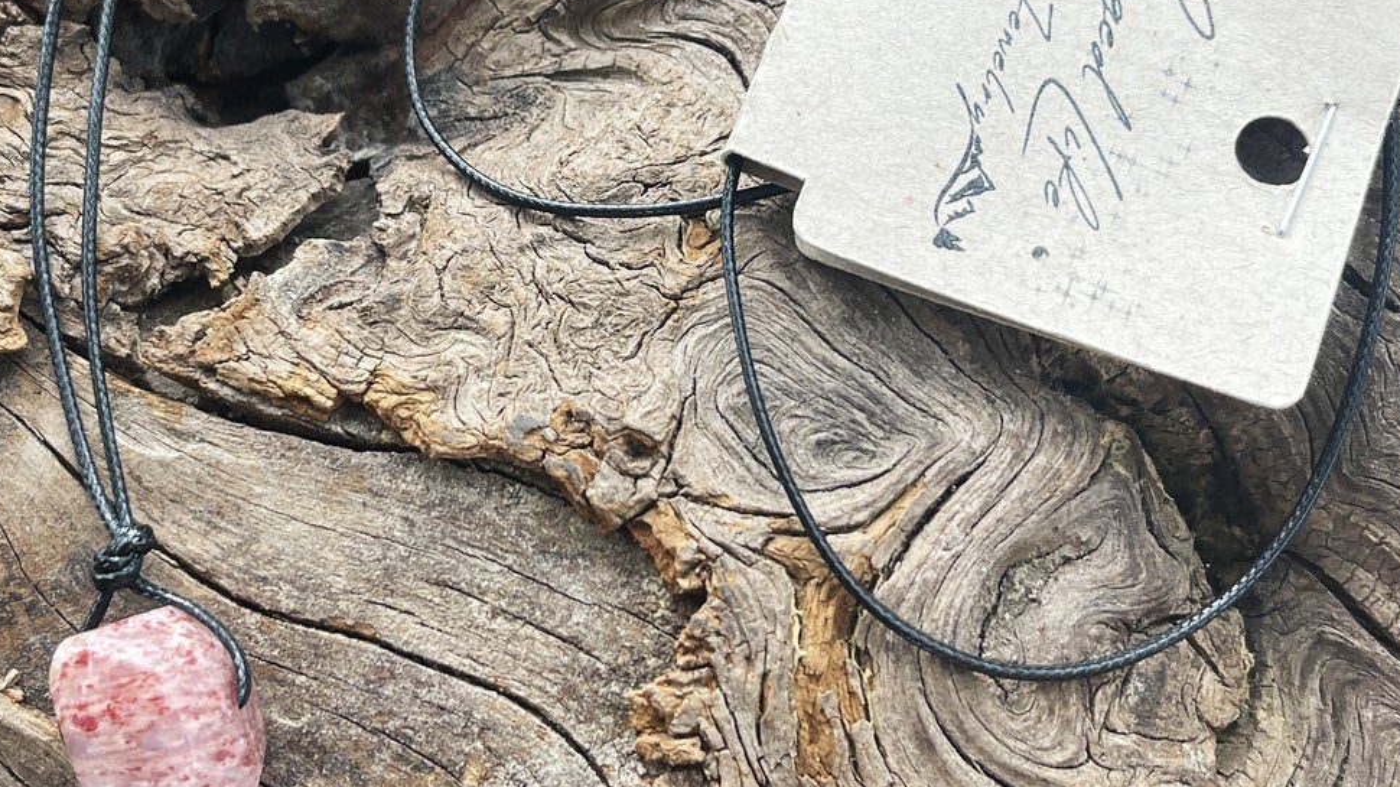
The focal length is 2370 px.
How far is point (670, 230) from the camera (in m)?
0.233
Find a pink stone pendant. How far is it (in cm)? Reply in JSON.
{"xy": [159, 731], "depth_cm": 20.9}
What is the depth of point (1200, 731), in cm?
21.8
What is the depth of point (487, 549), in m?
0.223
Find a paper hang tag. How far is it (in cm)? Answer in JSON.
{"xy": [1087, 91], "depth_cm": 22.8}
